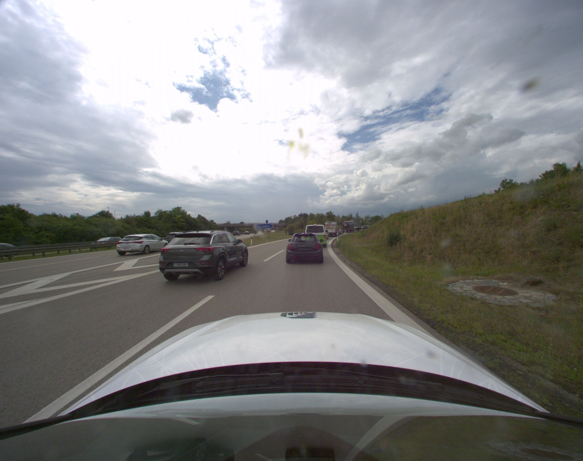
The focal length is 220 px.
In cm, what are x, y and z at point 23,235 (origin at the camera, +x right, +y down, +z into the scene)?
(-3763, 85, 3020)

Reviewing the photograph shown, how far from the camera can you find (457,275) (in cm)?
683

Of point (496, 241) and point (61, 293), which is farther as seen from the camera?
point (496, 241)

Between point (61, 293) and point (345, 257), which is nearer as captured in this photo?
point (61, 293)

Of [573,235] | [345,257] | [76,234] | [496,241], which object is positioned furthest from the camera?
[76,234]

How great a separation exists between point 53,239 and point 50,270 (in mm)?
38563

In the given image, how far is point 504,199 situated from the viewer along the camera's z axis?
34.4 ft

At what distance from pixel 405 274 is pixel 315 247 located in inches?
157

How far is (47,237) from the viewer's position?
34.6 metres

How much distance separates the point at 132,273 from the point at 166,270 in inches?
154

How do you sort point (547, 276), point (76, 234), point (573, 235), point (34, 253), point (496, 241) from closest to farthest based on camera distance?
1. point (547, 276)
2. point (573, 235)
3. point (496, 241)
4. point (34, 253)
5. point (76, 234)

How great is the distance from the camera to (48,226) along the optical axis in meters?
37.0

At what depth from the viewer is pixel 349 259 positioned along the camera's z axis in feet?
38.0

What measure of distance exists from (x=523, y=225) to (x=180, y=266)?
1151 centimetres

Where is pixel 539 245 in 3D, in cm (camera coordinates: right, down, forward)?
(753, 48, 674)

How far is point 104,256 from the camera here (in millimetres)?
13578

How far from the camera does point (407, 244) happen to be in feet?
46.0

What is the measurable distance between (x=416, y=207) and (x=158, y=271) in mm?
24975

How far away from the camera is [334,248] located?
60.2ft

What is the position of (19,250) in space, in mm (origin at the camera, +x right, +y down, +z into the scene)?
(-18047, 1365, 14285)

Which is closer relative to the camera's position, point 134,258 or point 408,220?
point 134,258

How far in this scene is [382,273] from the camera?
716cm

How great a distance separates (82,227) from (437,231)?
54.4 metres
